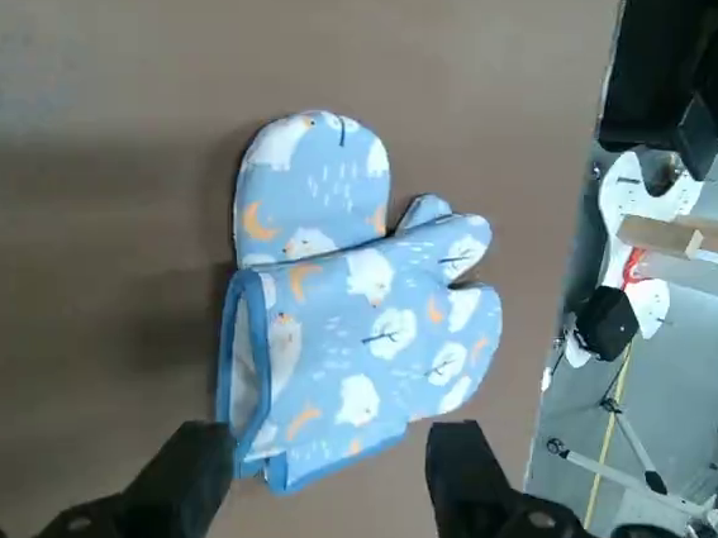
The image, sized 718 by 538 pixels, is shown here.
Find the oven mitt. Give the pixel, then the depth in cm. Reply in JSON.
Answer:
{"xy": [359, 352], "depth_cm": 32.2}

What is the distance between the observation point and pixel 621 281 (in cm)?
194.1

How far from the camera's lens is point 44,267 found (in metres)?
0.243

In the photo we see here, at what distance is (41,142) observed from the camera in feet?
0.749

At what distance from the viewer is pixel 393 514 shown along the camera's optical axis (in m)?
0.465

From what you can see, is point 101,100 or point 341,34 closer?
point 101,100

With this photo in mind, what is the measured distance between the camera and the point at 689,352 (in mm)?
3039

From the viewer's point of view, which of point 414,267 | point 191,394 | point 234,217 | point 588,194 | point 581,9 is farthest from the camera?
point 588,194

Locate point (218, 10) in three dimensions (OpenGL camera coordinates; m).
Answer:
(-0.073, 0.134, -0.256)

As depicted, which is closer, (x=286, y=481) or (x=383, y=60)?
(x=383, y=60)

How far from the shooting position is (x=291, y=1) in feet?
0.906

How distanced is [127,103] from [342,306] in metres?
0.159

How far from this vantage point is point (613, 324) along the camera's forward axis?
5.930ft

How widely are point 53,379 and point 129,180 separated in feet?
0.373

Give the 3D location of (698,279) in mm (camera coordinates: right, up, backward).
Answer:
(1275, -38, -1808)

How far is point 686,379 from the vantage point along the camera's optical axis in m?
3.160

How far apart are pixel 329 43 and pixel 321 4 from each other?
0.070 ft

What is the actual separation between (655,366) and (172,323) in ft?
10.267
